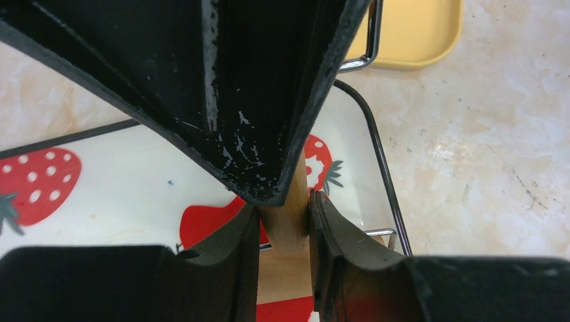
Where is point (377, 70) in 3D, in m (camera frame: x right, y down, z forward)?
(0.068, -0.070, 0.226)

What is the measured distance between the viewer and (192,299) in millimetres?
42

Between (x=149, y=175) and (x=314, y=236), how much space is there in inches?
6.25

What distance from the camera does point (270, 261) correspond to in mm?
166

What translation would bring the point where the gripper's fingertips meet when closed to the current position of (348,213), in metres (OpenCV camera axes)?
(0.042, 0.018, 0.058)

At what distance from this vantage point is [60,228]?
0.22 meters

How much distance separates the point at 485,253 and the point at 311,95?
209 millimetres

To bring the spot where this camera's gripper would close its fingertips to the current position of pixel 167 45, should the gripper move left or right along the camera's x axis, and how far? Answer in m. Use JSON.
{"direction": "left", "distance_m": 0.025}

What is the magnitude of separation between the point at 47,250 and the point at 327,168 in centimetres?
18.8

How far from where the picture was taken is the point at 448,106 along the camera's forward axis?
0.712ft

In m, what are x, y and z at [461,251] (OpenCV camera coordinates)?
(0.120, 0.063, 0.200)

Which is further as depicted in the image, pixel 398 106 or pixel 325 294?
pixel 398 106

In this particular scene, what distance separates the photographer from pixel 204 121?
0.236 feet

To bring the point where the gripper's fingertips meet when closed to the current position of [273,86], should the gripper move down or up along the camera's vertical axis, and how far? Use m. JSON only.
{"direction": "up", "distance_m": 0.036}

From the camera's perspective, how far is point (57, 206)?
0.744 ft

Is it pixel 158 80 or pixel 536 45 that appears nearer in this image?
pixel 158 80

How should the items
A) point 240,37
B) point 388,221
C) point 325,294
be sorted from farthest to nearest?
point 388,221 > point 325,294 > point 240,37

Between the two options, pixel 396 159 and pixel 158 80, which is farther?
pixel 396 159

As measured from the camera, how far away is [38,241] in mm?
224

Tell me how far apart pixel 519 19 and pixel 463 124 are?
9.7 cm

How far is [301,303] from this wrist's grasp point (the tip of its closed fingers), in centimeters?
8.3

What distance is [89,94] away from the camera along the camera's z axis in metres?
0.24

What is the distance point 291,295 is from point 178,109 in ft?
0.48

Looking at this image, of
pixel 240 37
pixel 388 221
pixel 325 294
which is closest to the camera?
pixel 240 37

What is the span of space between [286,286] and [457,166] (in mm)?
147

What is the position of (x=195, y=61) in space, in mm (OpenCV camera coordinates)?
(-20, -21, 61)

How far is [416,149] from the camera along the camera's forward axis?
0.700 ft
